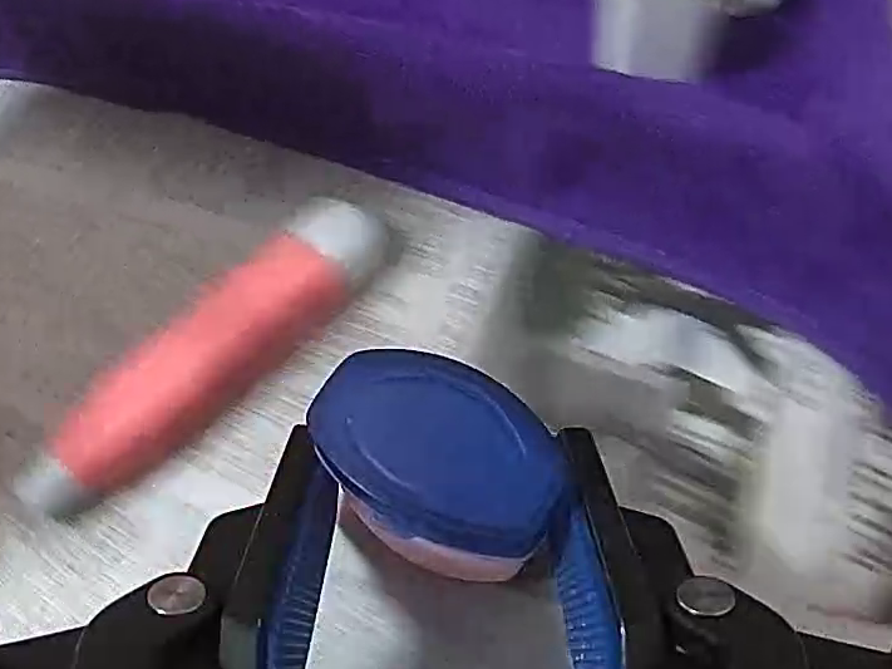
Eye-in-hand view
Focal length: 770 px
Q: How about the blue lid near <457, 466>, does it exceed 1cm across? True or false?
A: true
